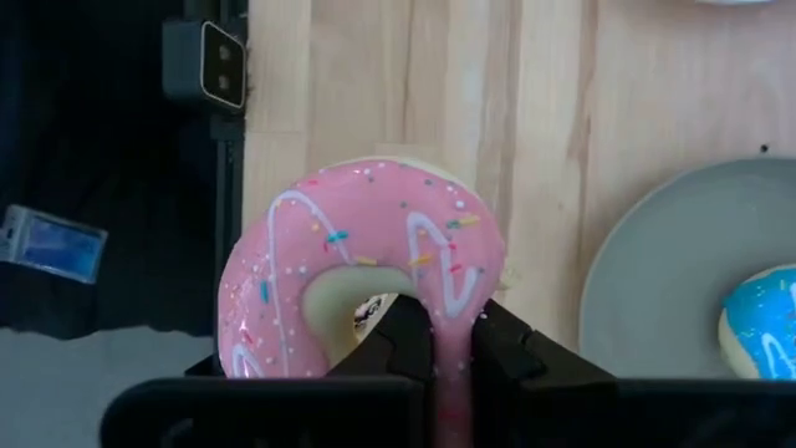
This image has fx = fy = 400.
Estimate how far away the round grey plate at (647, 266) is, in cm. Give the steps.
Actual size: about 10.5 cm
Opposite edges: (591, 266), (770, 266)
Size in the image = 770 - 591 = 179 px
Depth = focal length * actual size / size in the image = 400 * 10.5 / 179 = 23.5 cm
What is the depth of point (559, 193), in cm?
25.1
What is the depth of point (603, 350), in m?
0.247
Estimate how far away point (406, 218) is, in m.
0.083
